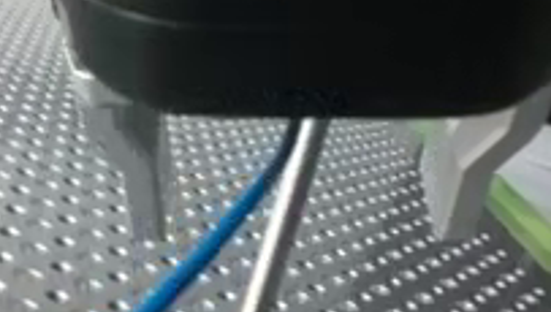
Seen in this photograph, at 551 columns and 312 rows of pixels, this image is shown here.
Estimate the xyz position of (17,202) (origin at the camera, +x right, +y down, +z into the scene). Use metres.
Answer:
(-0.102, 0.018, 0.321)

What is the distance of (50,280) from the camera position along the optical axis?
271 mm

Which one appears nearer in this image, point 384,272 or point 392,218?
point 384,272

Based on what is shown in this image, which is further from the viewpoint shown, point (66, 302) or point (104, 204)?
point (104, 204)

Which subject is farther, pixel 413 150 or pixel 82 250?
pixel 413 150

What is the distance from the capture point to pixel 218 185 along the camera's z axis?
0.406m

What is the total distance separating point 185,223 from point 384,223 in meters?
0.119

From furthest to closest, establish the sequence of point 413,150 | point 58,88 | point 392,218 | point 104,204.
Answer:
point 413,150, point 58,88, point 392,218, point 104,204

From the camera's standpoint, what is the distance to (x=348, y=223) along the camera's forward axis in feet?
1.342

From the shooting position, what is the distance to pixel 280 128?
540 mm

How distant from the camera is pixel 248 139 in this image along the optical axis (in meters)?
0.496

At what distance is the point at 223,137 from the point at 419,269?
0.522 ft

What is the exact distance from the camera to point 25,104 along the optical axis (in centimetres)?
43.9

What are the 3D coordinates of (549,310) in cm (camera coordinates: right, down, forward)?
(12.3, 7.0, 37.7)

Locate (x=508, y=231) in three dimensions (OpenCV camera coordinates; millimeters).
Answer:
(131, 43, 469)

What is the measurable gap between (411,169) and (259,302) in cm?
33.4

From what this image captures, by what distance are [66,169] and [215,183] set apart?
0.077m

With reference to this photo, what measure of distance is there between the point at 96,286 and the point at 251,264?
7.3 cm

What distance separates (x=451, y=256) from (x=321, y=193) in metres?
0.076

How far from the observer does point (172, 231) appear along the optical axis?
1.103ft

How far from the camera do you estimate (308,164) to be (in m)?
0.205

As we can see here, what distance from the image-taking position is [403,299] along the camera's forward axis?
341mm

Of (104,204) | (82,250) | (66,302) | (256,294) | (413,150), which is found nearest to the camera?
(256,294)
